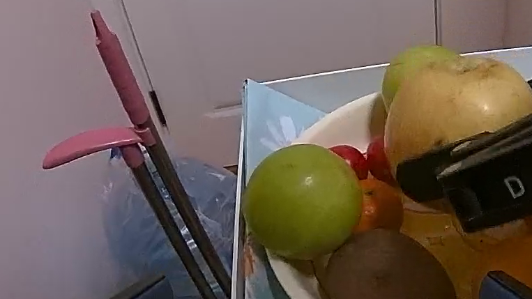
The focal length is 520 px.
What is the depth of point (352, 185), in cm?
22.9
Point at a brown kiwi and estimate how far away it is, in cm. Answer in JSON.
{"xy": [381, 281], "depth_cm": 21.3}
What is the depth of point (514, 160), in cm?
13.7
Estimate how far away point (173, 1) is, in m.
1.178
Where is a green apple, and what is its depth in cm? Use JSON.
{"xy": [303, 199], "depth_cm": 21.7}
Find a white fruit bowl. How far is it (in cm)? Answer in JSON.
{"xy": [358, 120], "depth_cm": 32.1}
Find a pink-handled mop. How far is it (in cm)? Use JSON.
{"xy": [137, 139], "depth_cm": 47.4}
